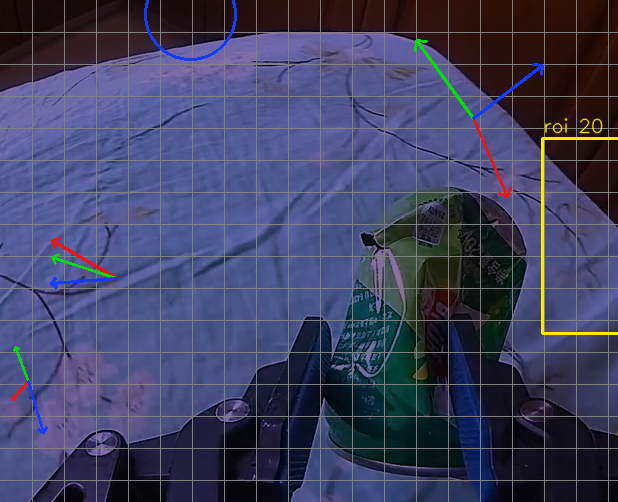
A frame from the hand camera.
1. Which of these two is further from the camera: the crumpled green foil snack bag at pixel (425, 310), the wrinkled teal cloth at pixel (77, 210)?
the wrinkled teal cloth
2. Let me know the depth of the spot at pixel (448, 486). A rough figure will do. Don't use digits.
one hundred forty-four millimetres
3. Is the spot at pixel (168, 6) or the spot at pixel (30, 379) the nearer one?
the spot at pixel (30, 379)
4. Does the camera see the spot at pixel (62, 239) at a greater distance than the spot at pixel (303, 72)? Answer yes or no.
no
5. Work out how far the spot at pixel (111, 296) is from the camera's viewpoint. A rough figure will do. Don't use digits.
one hundred seventy-eight millimetres
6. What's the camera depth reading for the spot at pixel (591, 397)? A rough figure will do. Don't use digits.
one hundred sixty-three millimetres
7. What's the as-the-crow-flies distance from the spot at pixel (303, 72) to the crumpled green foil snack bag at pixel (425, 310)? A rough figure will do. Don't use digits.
two hundred eighteen millimetres
